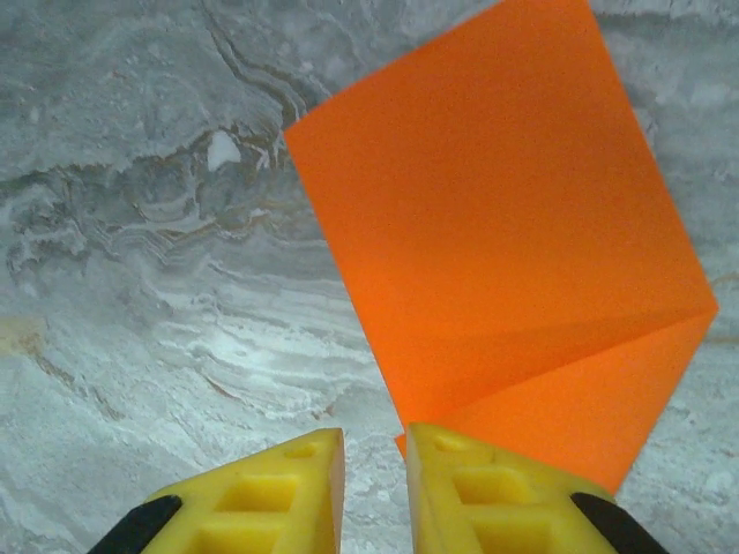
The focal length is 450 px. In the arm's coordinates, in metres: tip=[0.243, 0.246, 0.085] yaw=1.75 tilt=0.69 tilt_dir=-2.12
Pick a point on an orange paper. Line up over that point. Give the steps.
Orange paper: at (520, 266)
Spot straight below the gripper: (473, 385)
Error right in the image ≈ 0.015 m
Error up in the image ≈ 0.038 m
Image right, in the arm's axes = (cos(yaw), sin(yaw)) = (cos(1.75), sin(1.75)) = (-0.178, 0.984)
Image up, in the arm's axes = (-sin(yaw), cos(yaw)) = (-0.984, -0.178)
Move = error right · image right + error up · image up = 0.015 · (-0.178, 0.984) + 0.038 · (-0.984, -0.178) = (-0.040, 0.008) m
Goal = tip + move = (0.243, 0.246) + (-0.040, 0.008) = (0.203, 0.254) m
Length of the move = √((-0.040)² + 0.008²) = 0.041 m
Lined up already (within 0.02 m)? 0.041 ≥ 0.02, so no
